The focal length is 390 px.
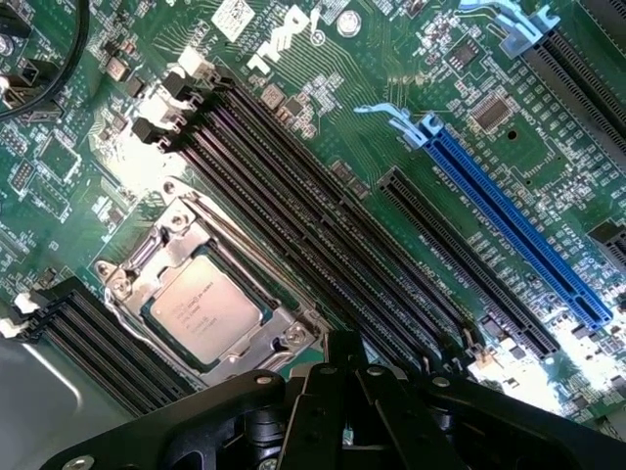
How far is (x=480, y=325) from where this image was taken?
0.508 feet

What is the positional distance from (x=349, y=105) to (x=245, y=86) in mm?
40

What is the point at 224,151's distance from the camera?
149 millimetres

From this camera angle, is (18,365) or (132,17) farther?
(18,365)

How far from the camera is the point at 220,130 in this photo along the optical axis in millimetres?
150

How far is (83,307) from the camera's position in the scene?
188mm

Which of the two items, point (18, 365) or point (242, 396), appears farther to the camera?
point (18, 365)

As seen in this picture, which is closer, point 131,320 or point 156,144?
point 156,144

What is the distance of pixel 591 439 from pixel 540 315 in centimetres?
7.9

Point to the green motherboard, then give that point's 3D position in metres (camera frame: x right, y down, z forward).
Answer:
(323, 117), at (0.004, -0.045, 0.142)

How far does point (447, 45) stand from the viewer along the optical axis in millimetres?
127

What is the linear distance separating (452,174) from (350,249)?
4.7 cm

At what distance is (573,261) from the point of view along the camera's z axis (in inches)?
5.54

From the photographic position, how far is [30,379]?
0.627 feet

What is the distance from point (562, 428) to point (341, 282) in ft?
0.289

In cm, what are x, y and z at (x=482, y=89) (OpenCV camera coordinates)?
(5.8, -5.1, 12.9)

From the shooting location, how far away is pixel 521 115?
0.425 feet

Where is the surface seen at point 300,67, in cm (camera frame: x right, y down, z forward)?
(-0.4, -6.2, 13.9)
